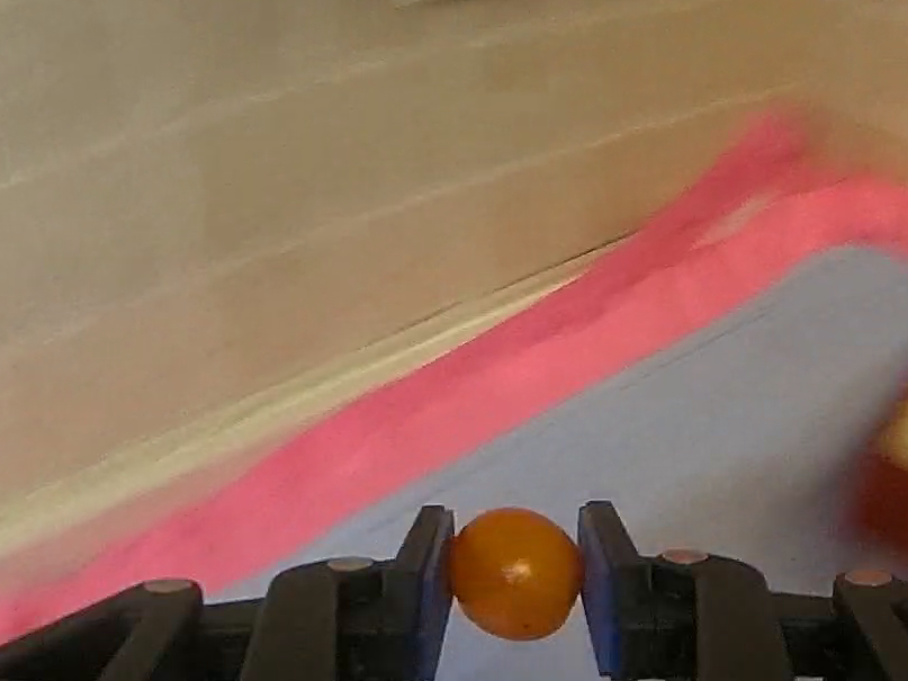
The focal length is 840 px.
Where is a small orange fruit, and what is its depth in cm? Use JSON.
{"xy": [514, 564], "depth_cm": 12.7}
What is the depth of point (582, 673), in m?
0.317
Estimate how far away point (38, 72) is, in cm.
27.5
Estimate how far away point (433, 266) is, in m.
0.446
